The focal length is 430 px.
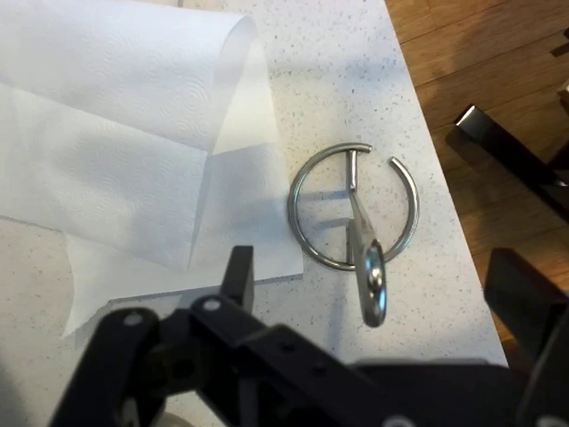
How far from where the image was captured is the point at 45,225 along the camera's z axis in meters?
0.503

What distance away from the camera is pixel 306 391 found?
0.078m

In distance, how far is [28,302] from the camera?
525 millimetres

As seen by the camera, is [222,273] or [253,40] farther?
[222,273]

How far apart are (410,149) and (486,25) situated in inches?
41.38

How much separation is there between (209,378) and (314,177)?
36.3 centimetres

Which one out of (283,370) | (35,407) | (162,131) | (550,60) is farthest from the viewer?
(550,60)

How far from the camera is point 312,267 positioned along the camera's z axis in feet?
1.566

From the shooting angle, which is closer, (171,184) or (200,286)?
(171,184)

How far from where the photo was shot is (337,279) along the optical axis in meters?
0.475

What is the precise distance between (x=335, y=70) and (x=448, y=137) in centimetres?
97.3

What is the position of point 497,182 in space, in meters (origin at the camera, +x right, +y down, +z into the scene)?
(0.645, -0.092, 1.313)

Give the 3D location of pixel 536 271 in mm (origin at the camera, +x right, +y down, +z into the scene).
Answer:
(78, 18, 134)

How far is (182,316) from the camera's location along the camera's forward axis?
11.7 cm

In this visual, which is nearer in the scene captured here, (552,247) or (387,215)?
(387,215)

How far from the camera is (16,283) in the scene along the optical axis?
1.723 feet

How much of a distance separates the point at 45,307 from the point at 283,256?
0.978 feet

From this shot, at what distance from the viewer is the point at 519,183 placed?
130.5 centimetres

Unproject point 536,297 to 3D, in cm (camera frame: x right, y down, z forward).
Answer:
(7.4, 2.5, 12.8)

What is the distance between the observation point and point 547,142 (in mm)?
1282

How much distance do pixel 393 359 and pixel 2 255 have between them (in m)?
0.475

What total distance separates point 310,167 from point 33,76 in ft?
0.985

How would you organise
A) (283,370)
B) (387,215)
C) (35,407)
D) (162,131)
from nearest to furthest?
(283,370)
(162,131)
(387,215)
(35,407)
